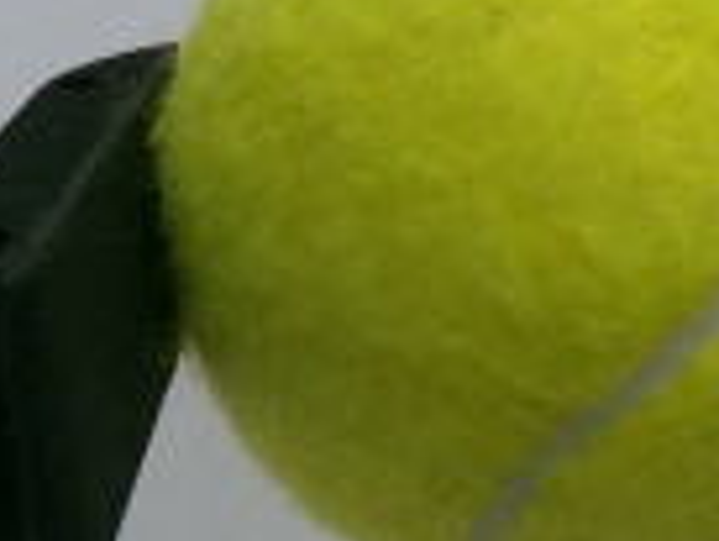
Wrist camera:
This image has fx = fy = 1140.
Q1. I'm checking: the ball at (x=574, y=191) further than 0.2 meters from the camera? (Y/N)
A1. N

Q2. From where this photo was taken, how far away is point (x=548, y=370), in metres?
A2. 0.076 meters

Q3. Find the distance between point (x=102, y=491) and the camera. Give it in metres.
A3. 0.088 meters

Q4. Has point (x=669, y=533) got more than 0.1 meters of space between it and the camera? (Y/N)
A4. N

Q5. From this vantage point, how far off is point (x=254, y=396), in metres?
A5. 0.092 meters

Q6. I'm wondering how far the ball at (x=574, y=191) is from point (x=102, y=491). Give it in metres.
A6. 0.042 meters

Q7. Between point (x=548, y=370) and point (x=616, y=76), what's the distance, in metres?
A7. 0.020 meters

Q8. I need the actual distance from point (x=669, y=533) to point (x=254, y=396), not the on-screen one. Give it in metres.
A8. 0.034 meters

